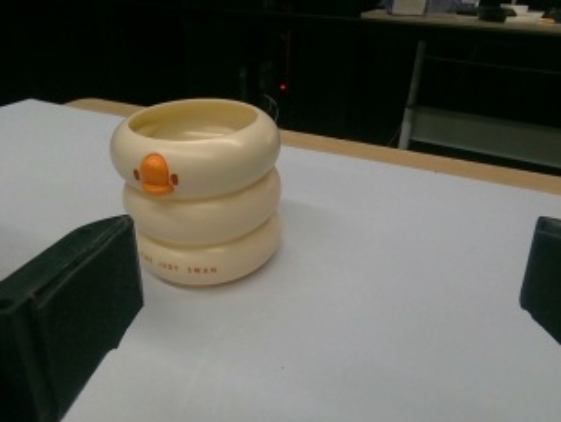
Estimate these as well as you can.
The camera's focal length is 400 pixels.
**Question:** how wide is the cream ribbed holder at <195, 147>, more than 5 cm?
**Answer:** Yes.

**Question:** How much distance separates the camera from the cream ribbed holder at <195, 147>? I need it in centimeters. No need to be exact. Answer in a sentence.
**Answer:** The estimated depth of the cream ribbed holder at <195, 147> from the camera is 21 cm.

